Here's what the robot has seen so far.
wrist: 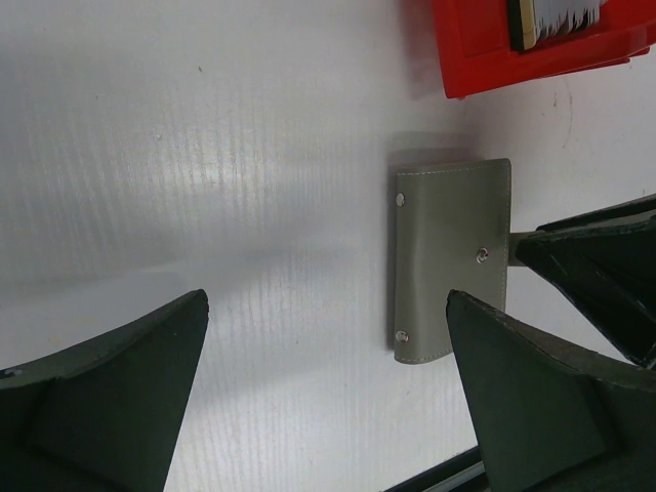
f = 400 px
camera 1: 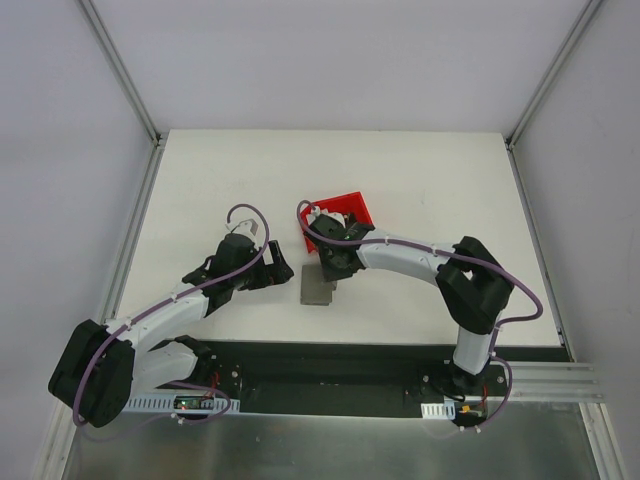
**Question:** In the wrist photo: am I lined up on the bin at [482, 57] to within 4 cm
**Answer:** No.

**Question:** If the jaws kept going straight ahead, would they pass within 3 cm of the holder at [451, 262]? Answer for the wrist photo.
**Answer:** No.

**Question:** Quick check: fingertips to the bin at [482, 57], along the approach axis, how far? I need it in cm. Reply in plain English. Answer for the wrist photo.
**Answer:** The approach depth from the fingertips to the bin at [482, 57] is about 8.4 cm.

